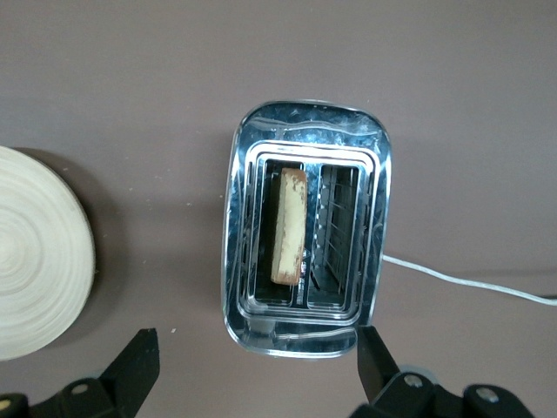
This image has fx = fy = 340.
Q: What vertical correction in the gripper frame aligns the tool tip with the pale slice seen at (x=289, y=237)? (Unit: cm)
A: up by 2.5 centimeters
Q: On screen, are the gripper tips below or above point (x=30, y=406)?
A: above
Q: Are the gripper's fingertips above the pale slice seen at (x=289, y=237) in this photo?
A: no
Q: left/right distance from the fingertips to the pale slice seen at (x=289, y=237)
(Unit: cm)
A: right by 1.9 centimeters
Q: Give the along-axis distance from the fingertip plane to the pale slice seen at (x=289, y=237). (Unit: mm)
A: about 113 millimeters
